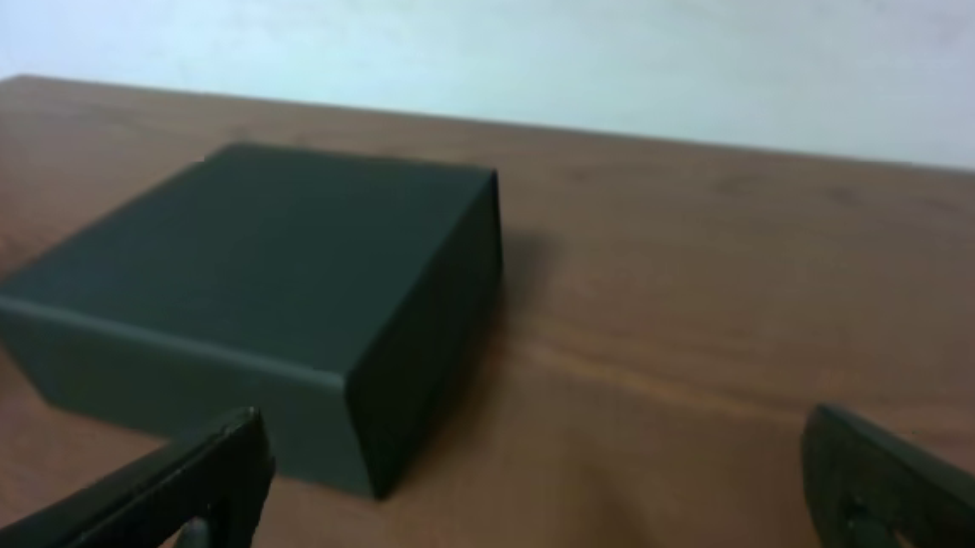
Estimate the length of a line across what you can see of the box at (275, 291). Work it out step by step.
Real size ≈ 21.6 cm
Endpoints: (74, 237), (467, 344)
Size in the image = sqrt((467 - 74)^2 + (344 - 237)^2) = 407 px
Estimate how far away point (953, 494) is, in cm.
6.3
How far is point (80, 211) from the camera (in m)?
0.482
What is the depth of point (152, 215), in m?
0.309
